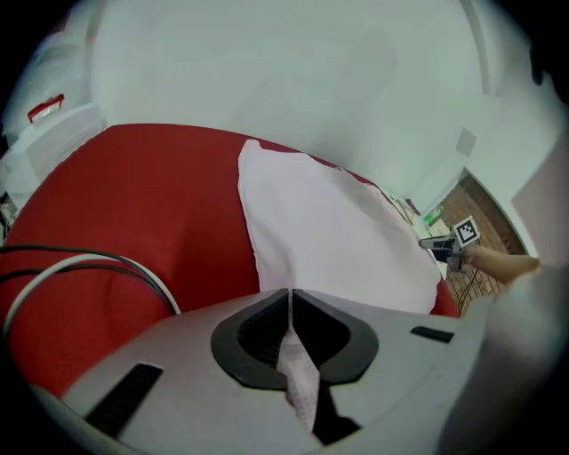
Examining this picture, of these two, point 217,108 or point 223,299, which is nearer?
point 223,299

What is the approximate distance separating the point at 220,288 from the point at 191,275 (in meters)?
0.028

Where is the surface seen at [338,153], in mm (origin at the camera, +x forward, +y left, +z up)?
(524, -219, 311)

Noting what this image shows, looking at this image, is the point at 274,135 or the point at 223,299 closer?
the point at 223,299

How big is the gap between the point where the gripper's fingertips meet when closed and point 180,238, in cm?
12.0

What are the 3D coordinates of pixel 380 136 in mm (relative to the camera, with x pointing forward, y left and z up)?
(488, -436, 415)

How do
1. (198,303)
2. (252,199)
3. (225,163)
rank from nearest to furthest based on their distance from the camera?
(198,303)
(252,199)
(225,163)

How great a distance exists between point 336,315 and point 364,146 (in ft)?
2.280

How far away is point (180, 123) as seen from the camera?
0.928ft

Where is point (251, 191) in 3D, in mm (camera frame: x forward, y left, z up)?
(194, 54, 50)

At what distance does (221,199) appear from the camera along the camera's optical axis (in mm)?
166

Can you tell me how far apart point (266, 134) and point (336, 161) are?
0.328m

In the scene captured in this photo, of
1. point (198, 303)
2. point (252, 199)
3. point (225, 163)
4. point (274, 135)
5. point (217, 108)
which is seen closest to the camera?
point (198, 303)

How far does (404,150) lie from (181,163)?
98.7 centimetres

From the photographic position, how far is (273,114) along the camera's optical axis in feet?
1.167

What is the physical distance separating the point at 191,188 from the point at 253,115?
1.141 ft

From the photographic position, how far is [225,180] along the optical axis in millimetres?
193

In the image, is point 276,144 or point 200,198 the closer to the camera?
point 200,198

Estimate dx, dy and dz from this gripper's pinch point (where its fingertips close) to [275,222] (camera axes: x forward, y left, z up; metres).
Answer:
(0.064, 0.024, 0.057)

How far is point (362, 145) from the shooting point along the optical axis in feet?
1.682

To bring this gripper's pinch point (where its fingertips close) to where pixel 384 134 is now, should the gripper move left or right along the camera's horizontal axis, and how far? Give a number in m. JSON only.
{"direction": "right", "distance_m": 0.447}

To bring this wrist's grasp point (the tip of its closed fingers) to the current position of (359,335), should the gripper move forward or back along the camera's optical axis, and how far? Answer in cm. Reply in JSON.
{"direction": "back", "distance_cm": 6.4}

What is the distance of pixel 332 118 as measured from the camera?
402 mm

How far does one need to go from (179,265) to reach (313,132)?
53.8 centimetres

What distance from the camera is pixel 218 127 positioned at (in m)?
0.338

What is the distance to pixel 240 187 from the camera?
19.4 centimetres

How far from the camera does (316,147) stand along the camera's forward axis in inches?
18.99
